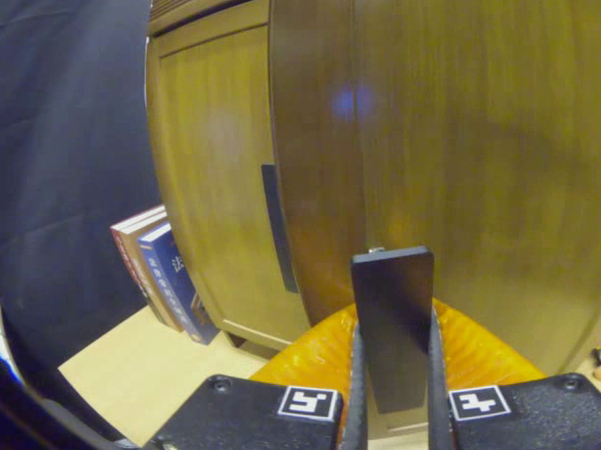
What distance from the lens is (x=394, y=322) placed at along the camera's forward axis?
113 mm

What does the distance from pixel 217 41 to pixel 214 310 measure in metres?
0.451

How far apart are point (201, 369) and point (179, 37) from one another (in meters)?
0.609

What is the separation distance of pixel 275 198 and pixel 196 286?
0.315m

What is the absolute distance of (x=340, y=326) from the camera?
0.406ft

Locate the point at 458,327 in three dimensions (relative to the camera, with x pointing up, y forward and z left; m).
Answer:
(-0.049, 0.106, -0.059)

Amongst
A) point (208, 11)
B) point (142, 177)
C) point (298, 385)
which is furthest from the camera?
point (142, 177)

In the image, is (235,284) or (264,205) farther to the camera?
(235,284)

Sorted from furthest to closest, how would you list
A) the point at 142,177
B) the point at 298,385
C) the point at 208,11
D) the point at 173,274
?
the point at 142,177 > the point at 173,274 > the point at 208,11 > the point at 298,385

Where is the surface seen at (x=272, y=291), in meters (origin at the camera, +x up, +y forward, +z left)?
(-0.096, 0.389, 0.039)

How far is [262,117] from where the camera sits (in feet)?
0.885

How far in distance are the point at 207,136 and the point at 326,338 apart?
0.280 metres

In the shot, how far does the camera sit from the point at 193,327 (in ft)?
1.887

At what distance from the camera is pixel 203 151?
332 millimetres

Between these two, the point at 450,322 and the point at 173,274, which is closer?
the point at 450,322

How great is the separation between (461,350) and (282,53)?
14.5 cm

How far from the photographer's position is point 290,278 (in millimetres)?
299

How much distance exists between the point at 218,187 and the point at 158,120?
0.138m

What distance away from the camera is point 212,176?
342mm

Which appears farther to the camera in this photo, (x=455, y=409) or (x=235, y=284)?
(x=235, y=284)

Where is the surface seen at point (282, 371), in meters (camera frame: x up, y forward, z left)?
(-0.055, 0.093, 0.010)

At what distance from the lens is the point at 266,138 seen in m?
0.278

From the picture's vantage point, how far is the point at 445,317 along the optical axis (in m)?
0.118
